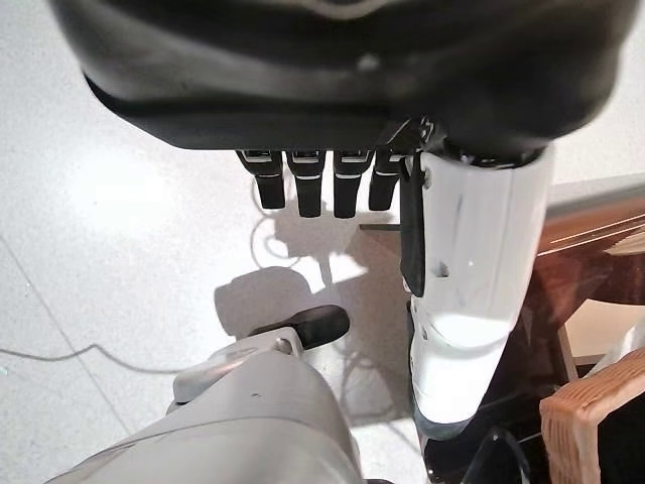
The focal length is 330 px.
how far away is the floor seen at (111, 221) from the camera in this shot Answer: approx. 55.0 cm
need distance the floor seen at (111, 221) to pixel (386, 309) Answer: approx. 49.5 cm
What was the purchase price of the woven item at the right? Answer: The photo cannot show its price.
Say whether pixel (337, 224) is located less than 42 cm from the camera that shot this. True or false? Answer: false
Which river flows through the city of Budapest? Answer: The Danube flows through Budapest.
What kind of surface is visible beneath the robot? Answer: A pale, speckled floor.
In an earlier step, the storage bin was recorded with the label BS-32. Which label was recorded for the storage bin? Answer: BS-32.
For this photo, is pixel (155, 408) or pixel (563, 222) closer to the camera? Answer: pixel (563, 222)
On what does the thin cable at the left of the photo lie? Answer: The thin cable lies on the floor.
